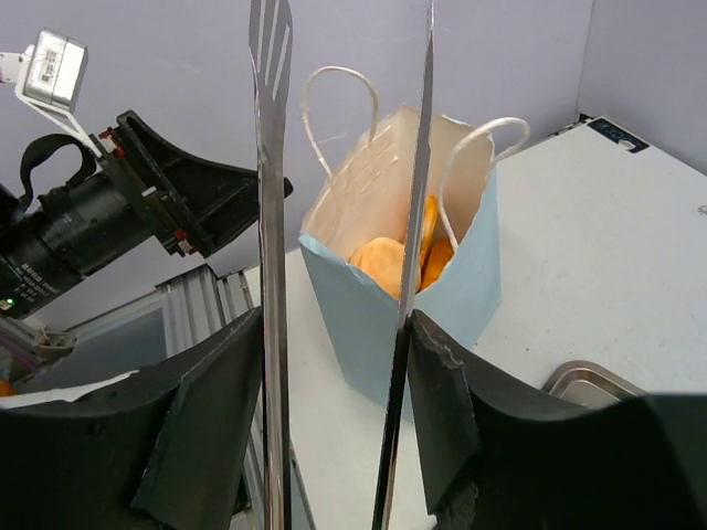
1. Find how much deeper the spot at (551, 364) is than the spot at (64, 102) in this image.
Just about 0.247 m.
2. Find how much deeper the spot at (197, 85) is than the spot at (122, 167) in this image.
Just about 0.276 m.
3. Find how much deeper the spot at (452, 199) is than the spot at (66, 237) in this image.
Just about 0.212 m.
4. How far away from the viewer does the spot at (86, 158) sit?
Close to 0.282 m.
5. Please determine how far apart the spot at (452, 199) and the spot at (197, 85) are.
It's about 0.353 m.
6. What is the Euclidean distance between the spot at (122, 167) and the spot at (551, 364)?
I get 0.482 m.
